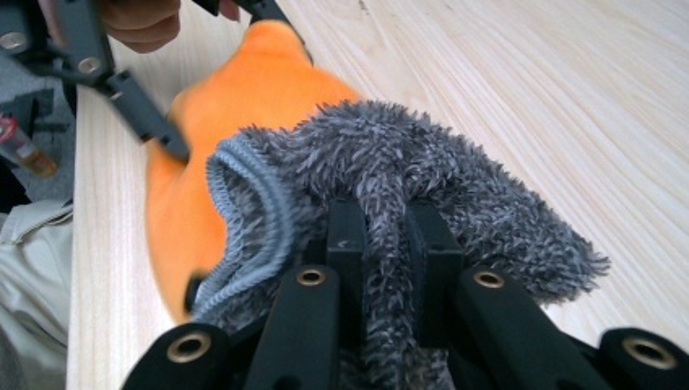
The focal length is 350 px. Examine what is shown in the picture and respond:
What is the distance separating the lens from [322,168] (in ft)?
0.310

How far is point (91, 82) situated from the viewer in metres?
0.127

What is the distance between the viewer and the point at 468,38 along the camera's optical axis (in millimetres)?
325

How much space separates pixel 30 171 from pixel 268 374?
4.356 ft

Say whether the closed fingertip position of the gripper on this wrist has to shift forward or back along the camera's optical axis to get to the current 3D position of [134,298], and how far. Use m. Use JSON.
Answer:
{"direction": "forward", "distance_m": 0.080}

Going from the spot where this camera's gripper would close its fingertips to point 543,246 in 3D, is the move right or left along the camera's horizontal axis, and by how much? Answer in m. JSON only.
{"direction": "right", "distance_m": 0.042}

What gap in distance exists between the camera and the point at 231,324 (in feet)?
0.279

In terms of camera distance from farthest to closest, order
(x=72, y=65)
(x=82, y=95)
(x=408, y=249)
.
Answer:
(x=82, y=95) → (x=72, y=65) → (x=408, y=249)

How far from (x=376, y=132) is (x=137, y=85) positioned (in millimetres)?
92

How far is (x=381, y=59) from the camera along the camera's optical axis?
0.306 metres

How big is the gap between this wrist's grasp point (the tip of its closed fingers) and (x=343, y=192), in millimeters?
21

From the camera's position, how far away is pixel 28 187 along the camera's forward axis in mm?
1037

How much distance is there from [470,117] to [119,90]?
9.00 inches

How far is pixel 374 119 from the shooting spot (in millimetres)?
108

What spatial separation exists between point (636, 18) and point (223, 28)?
401 mm

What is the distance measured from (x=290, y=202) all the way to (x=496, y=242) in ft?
0.177

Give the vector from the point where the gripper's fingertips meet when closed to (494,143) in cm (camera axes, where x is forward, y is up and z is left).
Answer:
(14.3, 4.4, -10.0)

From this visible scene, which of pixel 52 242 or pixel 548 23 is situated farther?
pixel 548 23

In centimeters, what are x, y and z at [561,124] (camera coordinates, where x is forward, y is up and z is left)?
(26.7, 5.4, -16.5)

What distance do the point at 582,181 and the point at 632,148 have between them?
0.182ft

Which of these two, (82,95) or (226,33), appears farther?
(226,33)

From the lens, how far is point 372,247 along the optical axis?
8.4 centimetres

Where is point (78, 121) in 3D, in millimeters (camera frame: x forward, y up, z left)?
(263, 55, 199)

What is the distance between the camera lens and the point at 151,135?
0.434 ft

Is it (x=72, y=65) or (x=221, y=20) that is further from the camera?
(x=221, y=20)

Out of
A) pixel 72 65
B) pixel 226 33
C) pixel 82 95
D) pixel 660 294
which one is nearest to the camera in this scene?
pixel 72 65

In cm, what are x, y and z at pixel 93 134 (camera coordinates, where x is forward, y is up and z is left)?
(25.6, 4.4, 18.3)
